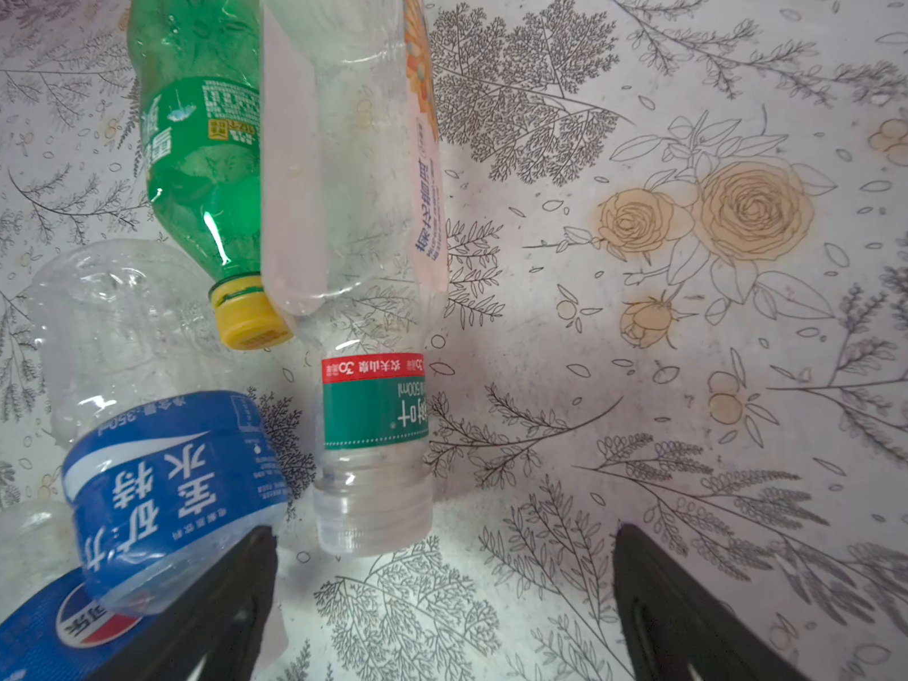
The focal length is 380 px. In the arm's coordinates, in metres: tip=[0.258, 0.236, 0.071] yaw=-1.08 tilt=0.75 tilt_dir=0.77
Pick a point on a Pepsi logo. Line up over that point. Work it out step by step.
Pepsi logo: pixel (89, 627)
Going straight down, the gripper lands at: (478, 507)
Gap right in the picture ≈ -0.132 m
Gap up in the picture ≈ -0.035 m
Picture right, in the arm's axes = (cos(yaw), sin(yaw)) = (cos(-1.08), sin(-1.08)) = (0.471, -0.882)
Picture up, in the arm's axes = (-sin(yaw), cos(yaw)) = (0.882, 0.471)
Move = gap right × picture right + gap up × picture up = -0.132 × (0.471, -0.882) + (-0.035) × (0.882, 0.471) = (-0.093, 0.100) m
Goal = tip + move = (0.258, 0.236) + (-0.093, 0.100) = (0.165, 0.336) m
Length of the move = √((-0.093)² + 0.100²) = 0.137 m
Already lined up (within 0.02 m)? 0.137 ≥ 0.02, so no
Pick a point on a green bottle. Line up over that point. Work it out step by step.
Green bottle: pixel (192, 41)
Going straight down, the gripper lands at: (478, 507)
Gap right in the picture ≈ -0.106 m
Gap up in the picture ≈ 0.176 m
Picture right, in the arm's axes = (cos(yaw), sin(yaw)) = (cos(-1.08), sin(-1.08)) = (0.471, -0.882)
Picture up, in the arm's axes = (-sin(yaw), cos(yaw)) = (0.882, 0.471)
Move = gap right × picture right + gap up × picture up = -0.106 × (0.471, -0.882) + 0.176 × (0.882, 0.471) = (0.105, 0.176) m
Goal = tip + move = (0.258, 0.236) + (0.105, 0.176) = (0.363, 0.412) m
Length of the move = √(0.105² + 0.176²) = 0.205 m
Already lined up (within 0.02 m)? 0.205 ≥ 0.02, so no
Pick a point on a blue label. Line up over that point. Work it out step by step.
Blue label: pixel (176, 469)
Going straight down, the gripper lands at: (478, 507)
Gap right in the picture ≈ -0.089 m
Gap up in the picture ≈ 0.017 m
Picture right, in the arm's axes = (cos(yaw), sin(yaw)) = (cos(-1.08), sin(-1.08)) = (0.471, -0.882)
Picture up, in the arm's axes = (-sin(yaw), cos(yaw)) = (0.882, 0.471)
Move = gap right × picture right + gap up × picture up = -0.089 × (0.471, -0.882) + 0.017 × (0.882, 0.471) = (-0.027, 0.087) m
Goal = tip + move = (0.258, 0.236) + (-0.027, 0.087) = (0.231, 0.323) m
Length of the move = √((-0.027)² + 0.087²) = 0.091 m
Already lined up (within 0.02 m)? 0.091 ≥ 0.02, so no
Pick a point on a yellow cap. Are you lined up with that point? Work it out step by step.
Yellow cap: pixel (252, 327)
Going straight down, the gripper lands at: (478, 507)
Gap right in the picture ≈ -0.078 m
Gap up in the picture ≈ 0.063 m
Picture right, in the arm's axes = (cos(yaw), sin(yaw)) = (cos(-1.08), sin(-1.08)) = (0.471, -0.882)
Picture up, in the arm's axes = (-sin(yaw), cos(yaw)) = (0.882, 0.471)
Move = gap right × picture right + gap up × picture up = -0.078 × (0.471, -0.882) + 0.063 × (0.882, 0.471) = (0.019, 0.098) m
Goal = tip + move = (0.258, 0.236) + (0.019, 0.098) = (0.277, 0.334) m
Length of the move = √(0.019² + 0.098²) = 0.100 m
Lined up (within 0.02 m)? 0.100 ≥ 0.02, so no
